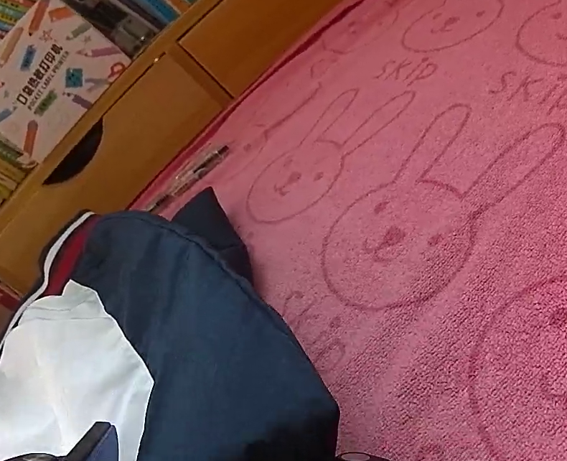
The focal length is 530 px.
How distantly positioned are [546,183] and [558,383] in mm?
74

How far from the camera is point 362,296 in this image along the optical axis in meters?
0.191

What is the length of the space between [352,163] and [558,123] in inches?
4.15

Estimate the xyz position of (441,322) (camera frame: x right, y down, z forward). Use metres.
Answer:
(0.049, 0.027, 0.159)

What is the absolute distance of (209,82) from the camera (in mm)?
436

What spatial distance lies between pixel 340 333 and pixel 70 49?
333 millimetres

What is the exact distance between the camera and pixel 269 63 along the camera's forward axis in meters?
0.440

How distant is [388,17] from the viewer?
14.33 inches

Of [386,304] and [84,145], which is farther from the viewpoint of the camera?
[84,145]

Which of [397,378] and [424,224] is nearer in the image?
[397,378]

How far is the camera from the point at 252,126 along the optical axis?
384mm

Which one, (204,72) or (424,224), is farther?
(204,72)

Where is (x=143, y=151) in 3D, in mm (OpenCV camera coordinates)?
(-114, -67, 433)

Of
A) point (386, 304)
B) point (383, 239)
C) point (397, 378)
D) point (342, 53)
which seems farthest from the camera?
point (342, 53)

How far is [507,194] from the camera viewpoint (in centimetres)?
17.7

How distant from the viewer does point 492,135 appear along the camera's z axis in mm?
204

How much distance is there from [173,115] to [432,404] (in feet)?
1.151

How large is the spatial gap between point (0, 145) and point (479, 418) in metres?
0.473

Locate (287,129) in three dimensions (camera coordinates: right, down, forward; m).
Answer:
(0.004, -0.064, 0.340)

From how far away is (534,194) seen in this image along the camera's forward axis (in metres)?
0.168

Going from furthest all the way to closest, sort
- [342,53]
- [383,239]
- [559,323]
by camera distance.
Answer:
[342,53], [383,239], [559,323]

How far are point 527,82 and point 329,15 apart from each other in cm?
26.2

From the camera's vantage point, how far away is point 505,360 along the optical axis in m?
0.134
